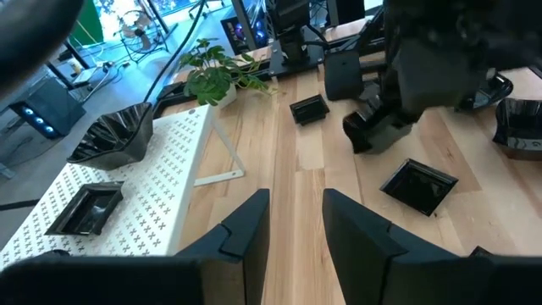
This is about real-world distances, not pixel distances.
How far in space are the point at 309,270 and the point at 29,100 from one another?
11.801ft

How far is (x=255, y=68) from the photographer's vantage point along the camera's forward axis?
606 millimetres

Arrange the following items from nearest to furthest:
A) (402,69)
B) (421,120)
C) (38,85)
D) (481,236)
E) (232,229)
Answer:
(232,229)
(402,69)
(481,236)
(421,120)
(38,85)

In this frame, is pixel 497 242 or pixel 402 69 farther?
pixel 497 242

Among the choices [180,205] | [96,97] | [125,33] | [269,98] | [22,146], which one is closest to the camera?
[180,205]

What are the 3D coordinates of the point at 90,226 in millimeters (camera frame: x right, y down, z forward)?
(-178, 69, 265)

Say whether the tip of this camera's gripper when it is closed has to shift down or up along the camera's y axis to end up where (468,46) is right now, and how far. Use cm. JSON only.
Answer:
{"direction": "up", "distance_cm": 10.7}

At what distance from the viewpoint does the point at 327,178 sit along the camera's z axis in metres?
0.392

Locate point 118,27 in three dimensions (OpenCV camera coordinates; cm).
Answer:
(-236.1, -195.3, 414.9)

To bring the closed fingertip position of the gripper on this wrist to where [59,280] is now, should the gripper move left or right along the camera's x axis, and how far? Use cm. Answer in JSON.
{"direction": "left", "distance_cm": 3.8}

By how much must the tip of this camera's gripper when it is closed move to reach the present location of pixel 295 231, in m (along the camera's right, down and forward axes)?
(0.020, 0.078, 0.241)

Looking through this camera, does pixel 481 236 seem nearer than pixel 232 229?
No

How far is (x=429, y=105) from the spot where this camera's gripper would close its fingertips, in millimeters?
178

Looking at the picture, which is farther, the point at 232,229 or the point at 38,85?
the point at 38,85

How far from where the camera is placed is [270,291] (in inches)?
12.13

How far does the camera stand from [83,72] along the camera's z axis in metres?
3.928

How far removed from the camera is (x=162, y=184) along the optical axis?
0.282 metres

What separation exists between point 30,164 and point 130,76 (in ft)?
5.113

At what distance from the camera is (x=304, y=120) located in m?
0.482

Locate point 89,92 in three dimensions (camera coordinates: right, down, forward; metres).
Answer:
(-2.428, -0.829, 3.598)

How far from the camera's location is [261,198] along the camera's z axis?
0.096 meters

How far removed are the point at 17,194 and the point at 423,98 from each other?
324.7cm

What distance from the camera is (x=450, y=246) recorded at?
0.281 metres

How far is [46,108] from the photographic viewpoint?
2.903 m

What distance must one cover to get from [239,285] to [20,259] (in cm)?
33.7

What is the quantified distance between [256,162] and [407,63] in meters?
0.288

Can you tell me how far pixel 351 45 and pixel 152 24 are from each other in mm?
4287
